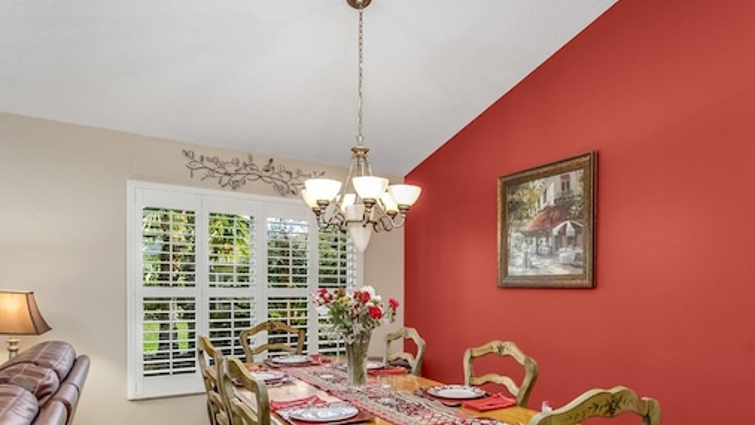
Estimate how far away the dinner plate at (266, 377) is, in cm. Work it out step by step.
Endpoints: (253, 376), (285, 375)
Physical span: about 18.7 cm
Apparent span = sqrt((285 - 253)^2 + (376 - 375)^2) = 32 px
Focal length: about 480 px
Depth = focal length * physical span / apparent span = 480 * 18.7 / 32 = 280.5 cm
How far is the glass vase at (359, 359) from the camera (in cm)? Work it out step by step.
Endpoints: (361, 334), (356, 386)
Physical span: about 27.6 cm
Apparent span = sqrt((361 - 356)^2 + (386 - 334)^2) = 52 px
Depth = focal length * physical span / apparent span = 480 * 27.6 / 52 = 254.8 cm
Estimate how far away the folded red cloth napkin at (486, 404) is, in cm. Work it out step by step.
Endpoints: (464, 408), (514, 398)
Physical span: about 24.5 cm
Apparent span = sqrt((514 - 464)^2 + (408 - 398)^2) = 51 px
Depth = focal length * physical span / apparent span = 480 * 24.5 / 51 = 230.6 cm
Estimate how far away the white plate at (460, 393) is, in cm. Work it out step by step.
Endpoints: (426, 392), (486, 392)
Physical span: about 30.6 cm
Apparent span = 486 - 426 = 60 px
Depth = focal length * physical span / apparent span = 480 * 30.6 / 60 = 244.8 cm
